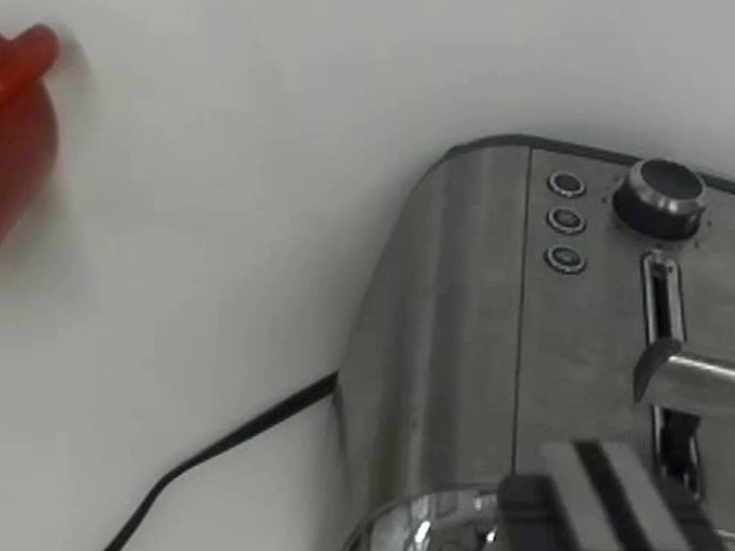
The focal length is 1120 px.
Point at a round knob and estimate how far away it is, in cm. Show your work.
Location: (663, 193)
Edge pixels: (623, 186), (701, 212)
Span in the image = sqrt((701 - 623)^2 + (212 - 186)^2) = 82 px
Actual span: about 2.5 cm
Distance from the camera = focal length * actual span / span in the image = 1120 * 2.5 / 82 = 34.1 cm
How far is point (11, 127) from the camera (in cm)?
36.4
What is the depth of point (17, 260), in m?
0.450
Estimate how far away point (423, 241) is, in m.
0.353
